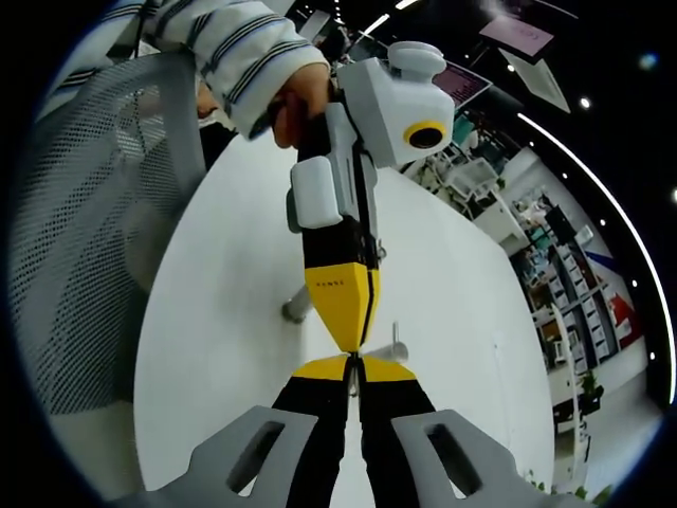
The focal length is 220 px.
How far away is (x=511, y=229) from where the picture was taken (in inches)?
109.49

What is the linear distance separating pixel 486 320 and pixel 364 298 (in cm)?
45.7

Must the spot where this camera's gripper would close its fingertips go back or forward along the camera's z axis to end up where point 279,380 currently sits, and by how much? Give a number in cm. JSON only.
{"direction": "forward", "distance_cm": 3.9}

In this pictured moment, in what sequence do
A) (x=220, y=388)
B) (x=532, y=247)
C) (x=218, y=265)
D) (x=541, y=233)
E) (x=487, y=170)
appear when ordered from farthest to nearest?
1. (x=532, y=247)
2. (x=541, y=233)
3. (x=487, y=170)
4. (x=218, y=265)
5. (x=220, y=388)

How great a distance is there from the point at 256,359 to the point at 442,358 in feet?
0.835

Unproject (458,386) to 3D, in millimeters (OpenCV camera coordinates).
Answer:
(166, 193, 272)

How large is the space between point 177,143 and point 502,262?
1.059m

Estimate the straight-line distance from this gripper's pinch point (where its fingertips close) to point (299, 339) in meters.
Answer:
0.088

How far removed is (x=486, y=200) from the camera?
3.097 m

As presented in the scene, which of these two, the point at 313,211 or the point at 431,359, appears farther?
the point at 431,359

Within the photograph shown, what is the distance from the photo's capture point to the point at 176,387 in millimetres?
111

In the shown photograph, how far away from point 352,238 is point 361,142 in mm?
73

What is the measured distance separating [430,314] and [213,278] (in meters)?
0.296

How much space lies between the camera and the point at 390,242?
1.202ft

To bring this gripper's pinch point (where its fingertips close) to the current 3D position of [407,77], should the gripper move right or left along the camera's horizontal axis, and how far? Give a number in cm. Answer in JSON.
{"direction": "right", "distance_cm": 3.1}

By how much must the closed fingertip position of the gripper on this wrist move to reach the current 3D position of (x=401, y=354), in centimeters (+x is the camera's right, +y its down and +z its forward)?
(3.8, 1.5, 4.2)

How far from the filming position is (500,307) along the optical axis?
0.526m

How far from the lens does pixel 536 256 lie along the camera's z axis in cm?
292.5

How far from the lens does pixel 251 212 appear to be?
0.795 ft

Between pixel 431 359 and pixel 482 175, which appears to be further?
pixel 482 175

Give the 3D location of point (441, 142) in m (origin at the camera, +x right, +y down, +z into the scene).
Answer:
(0.062, -0.079, 0.128)

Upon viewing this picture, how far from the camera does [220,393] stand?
0.131m

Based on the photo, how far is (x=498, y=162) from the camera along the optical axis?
4545 mm

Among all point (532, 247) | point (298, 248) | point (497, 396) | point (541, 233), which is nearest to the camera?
point (298, 248)

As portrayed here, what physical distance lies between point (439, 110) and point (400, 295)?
24.9cm

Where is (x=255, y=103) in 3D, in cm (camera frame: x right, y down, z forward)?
(-5.7, -9.5, 10.3)

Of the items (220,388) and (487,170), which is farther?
(487,170)
